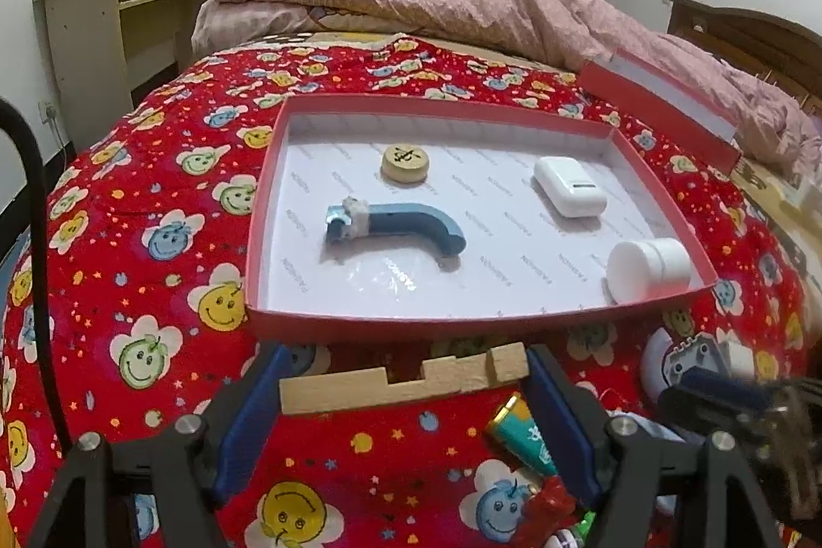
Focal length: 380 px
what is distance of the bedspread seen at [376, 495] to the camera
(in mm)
127 mm.
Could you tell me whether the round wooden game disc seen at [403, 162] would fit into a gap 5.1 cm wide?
Yes.
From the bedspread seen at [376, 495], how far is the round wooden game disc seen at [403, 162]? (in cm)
18.9 cm.
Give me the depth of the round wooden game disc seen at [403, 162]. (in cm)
23.5 cm.
